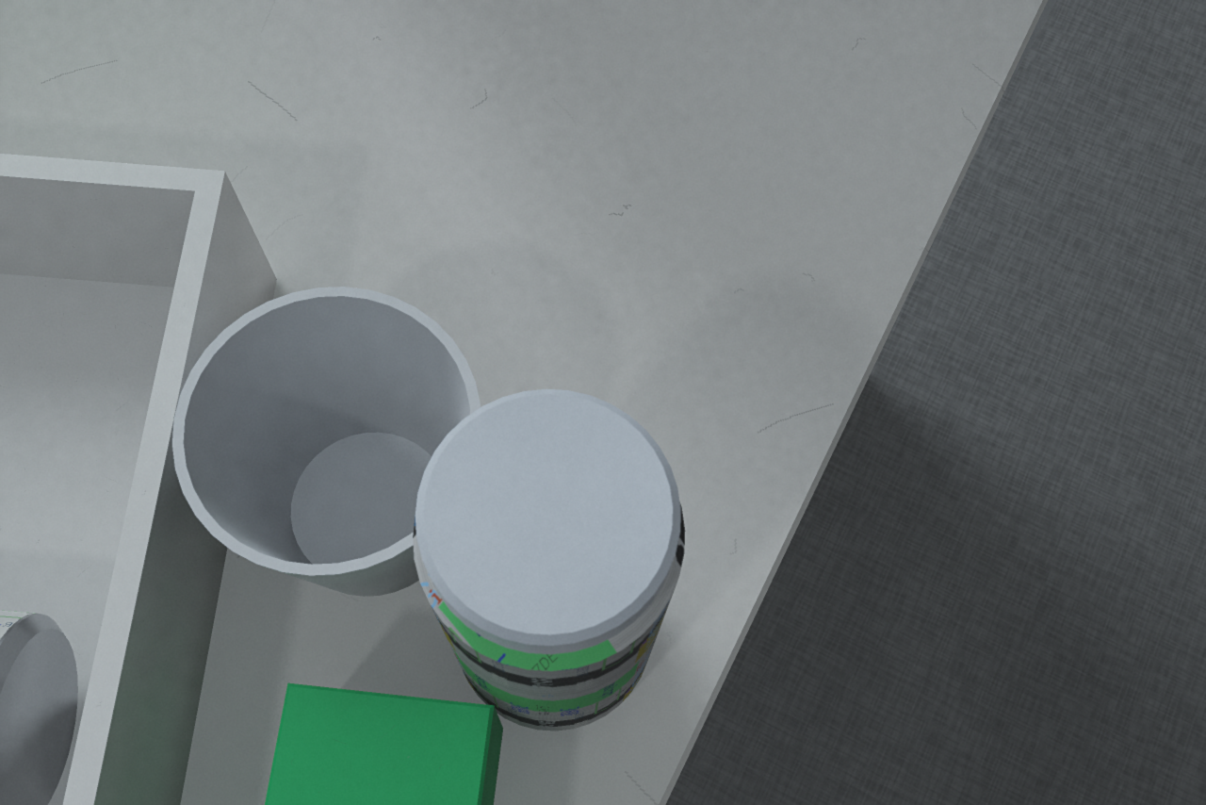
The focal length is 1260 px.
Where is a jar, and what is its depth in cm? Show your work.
Position in the image: (549, 553)
Opposite edges: (435, 613), (678, 496)
Size in the image = √((678 − 435)² + (613 − 496)²) = 270 px
Real size ≈ 6.2 cm
Distance = focal length × real size ÷ size in the image = 1260 × 6.2 ÷ 270 = 28.9 cm
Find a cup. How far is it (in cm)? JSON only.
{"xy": [320, 434], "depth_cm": 42.5}
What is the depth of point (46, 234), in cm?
42.2
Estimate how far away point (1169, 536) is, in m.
1.162
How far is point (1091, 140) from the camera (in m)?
1.313
